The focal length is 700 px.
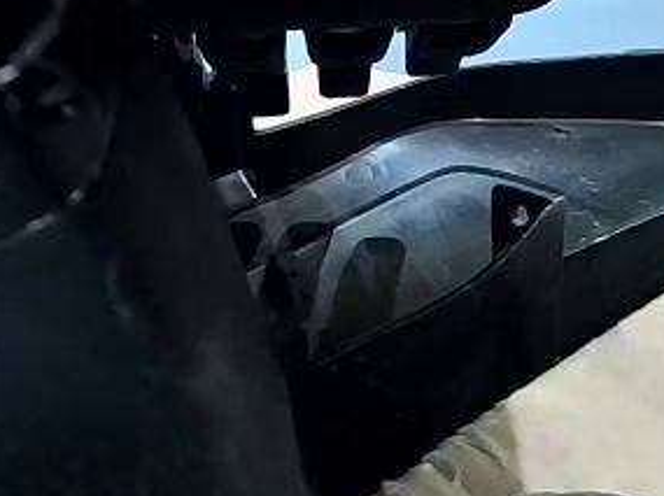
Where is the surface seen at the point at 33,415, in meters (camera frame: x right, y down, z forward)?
(-0.025, 0.014, 0.057)

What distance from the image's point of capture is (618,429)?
0.286 feet

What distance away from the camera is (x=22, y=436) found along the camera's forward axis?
0.06 m

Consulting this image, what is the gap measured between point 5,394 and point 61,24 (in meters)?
0.03

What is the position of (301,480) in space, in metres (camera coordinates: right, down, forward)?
(-0.003, 0.025, 0.075)

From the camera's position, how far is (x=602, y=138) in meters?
0.22

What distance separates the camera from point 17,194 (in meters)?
0.05

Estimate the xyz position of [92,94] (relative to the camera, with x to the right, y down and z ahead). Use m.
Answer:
(-0.018, -0.012, 0.052)

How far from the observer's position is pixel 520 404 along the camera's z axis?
92mm

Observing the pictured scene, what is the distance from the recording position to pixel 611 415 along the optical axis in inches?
3.51

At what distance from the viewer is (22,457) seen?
59mm

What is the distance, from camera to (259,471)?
0.218ft

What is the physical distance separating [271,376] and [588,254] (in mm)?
81

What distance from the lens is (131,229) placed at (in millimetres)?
55

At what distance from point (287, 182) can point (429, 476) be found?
13.9 centimetres
